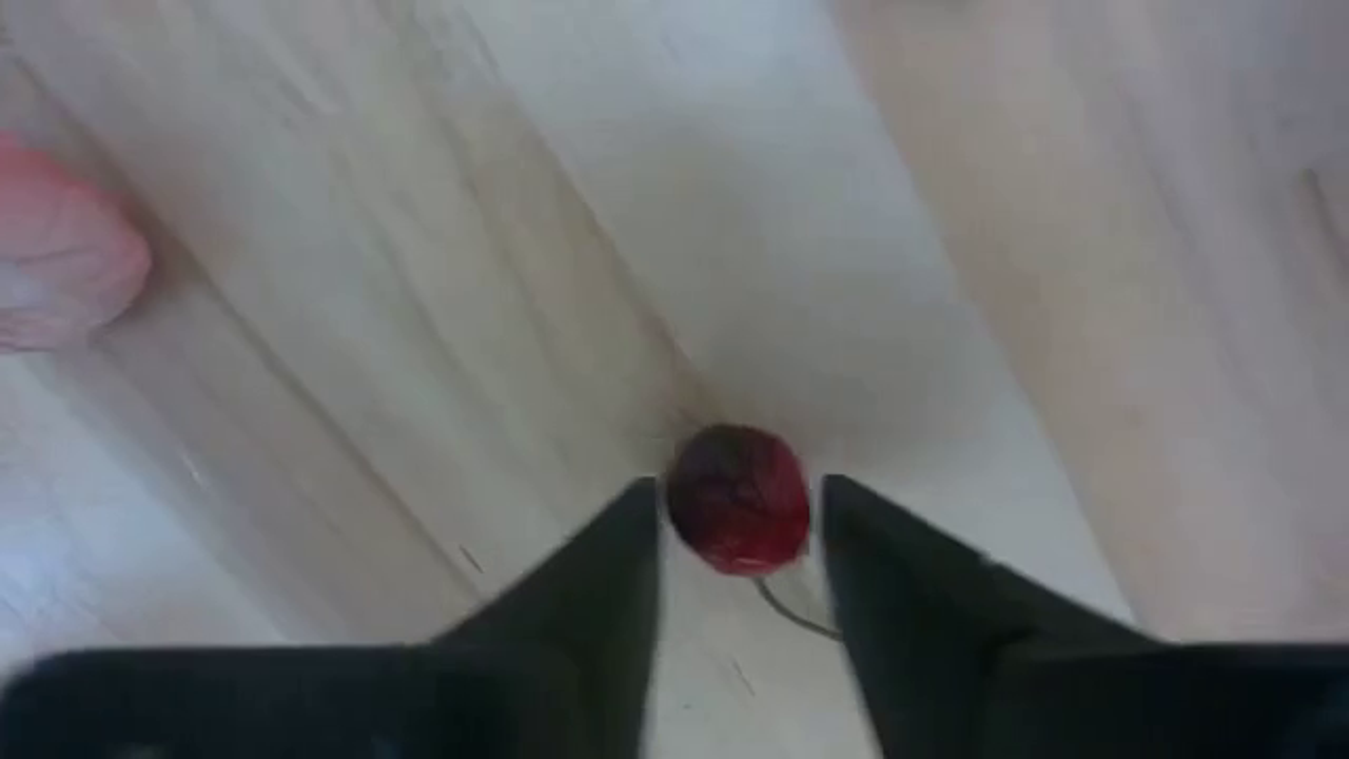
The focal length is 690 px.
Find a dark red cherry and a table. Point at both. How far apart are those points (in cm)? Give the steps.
Dark red cherry: pixel (736, 500), depth ≈ 9.9 cm
Table: pixel (991, 251), depth ≈ 10.7 cm
Gap across the image ≈ 5.6 cm
Depth gap = 10.7 - 9.9 = 0.8 cm
Distance = √(gap across the image² + depth gap²) = √(5.6² + 0.8²) = 5.7 cm
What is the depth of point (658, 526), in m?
0.093
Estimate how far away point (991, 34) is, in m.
0.098
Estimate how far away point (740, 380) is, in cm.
11.1
